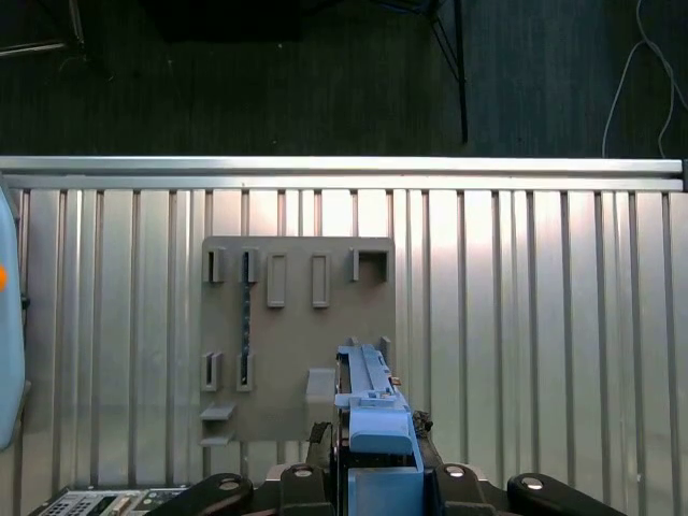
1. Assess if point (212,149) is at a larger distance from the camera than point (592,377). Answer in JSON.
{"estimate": true}
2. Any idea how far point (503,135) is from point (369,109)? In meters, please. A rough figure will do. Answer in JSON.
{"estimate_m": 0.4}
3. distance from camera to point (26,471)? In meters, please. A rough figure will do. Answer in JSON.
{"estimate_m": 0.4}
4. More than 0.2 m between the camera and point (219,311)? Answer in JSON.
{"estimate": true}
